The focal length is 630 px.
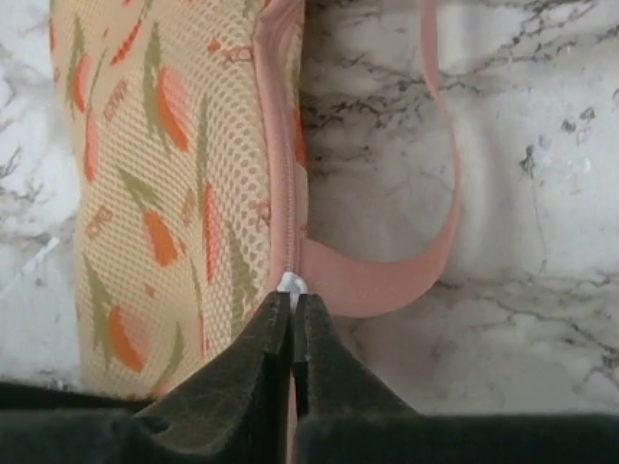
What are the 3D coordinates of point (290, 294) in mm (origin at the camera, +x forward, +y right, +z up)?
(142, -4, -14)

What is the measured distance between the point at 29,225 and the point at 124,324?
0.506 ft

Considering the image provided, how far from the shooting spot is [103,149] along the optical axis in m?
0.24

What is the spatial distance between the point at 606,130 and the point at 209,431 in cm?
18.0

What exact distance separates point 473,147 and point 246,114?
0.312 ft

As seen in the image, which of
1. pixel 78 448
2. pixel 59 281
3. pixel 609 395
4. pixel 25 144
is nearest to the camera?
pixel 78 448

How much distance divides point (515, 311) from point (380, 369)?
56 mm

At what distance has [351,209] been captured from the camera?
0.819 ft

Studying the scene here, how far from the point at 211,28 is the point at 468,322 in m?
0.13

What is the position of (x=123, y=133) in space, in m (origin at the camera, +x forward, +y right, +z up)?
(0.226, -0.067, 0.035)

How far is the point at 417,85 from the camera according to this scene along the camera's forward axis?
239 mm

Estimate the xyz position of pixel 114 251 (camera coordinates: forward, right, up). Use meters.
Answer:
(0.238, -0.074, -0.007)

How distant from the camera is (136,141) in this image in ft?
0.72

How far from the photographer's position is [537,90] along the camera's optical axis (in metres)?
0.22

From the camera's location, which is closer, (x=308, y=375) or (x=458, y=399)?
(x=308, y=375)

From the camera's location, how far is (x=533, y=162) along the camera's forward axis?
21.5 cm

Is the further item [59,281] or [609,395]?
[59,281]

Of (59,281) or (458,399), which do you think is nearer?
(458,399)

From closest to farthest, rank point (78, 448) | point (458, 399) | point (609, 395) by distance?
point (78, 448)
point (609, 395)
point (458, 399)

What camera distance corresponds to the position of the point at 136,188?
224 mm

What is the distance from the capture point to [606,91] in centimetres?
20.4

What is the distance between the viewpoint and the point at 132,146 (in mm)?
222

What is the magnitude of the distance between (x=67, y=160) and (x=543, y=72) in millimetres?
249
